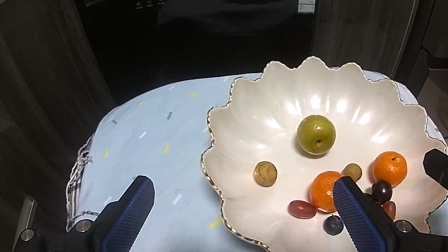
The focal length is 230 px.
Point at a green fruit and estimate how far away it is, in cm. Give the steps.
Position in the image: (316, 135)
Endpoints: (310, 154), (321, 115)
Span in the image = √((321 − 310)² + (154 − 115)²) = 41 px
Actual span ≈ 4.8 cm
Depth = focal length × actual span ÷ span in the image = 230 × 4.8 ÷ 41 = 26.9 cm
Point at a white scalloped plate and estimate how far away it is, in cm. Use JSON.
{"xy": [359, 103], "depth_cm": 30.7}
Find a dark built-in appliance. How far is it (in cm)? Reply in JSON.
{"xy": [201, 27], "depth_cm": 51.4}
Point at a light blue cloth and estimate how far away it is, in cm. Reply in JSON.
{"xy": [171, 140], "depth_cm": 31.4}
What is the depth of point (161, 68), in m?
0.583
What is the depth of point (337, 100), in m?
0.320
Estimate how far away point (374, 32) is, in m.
0.548
